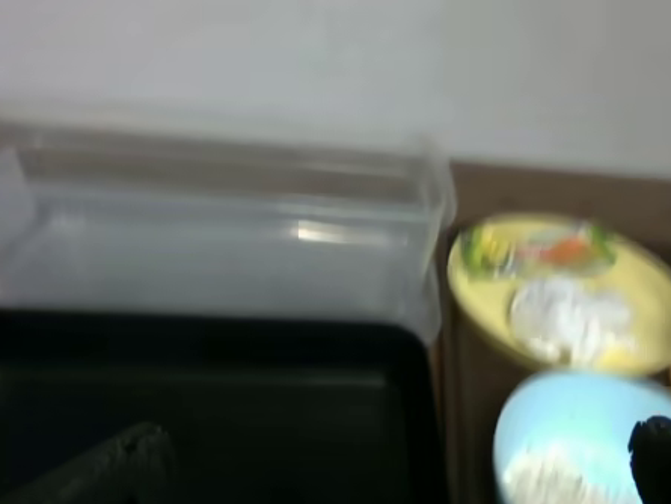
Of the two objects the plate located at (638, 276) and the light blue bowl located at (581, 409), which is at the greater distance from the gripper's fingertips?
plate
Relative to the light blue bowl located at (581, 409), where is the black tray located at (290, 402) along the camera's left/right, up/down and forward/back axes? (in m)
0.170 to the left; 0.003 up; 0.004 forward
